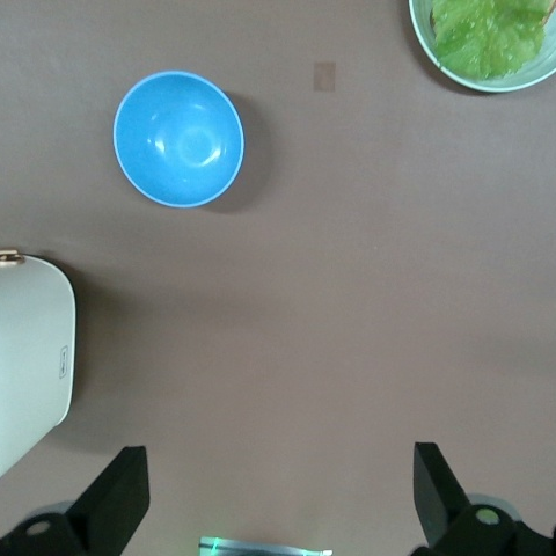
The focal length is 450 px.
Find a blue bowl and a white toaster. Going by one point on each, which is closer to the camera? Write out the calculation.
Blue bowl: at (177, 132), depth ≈ 49.7 cm
White toaster: at (5, 301), depth ≈ 44.2 cm
Compare the depths: 44.2 < 49.7
Closer to the camera: white toaster
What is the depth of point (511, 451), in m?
0.608
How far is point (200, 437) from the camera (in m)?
0.607
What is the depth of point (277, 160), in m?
0.515
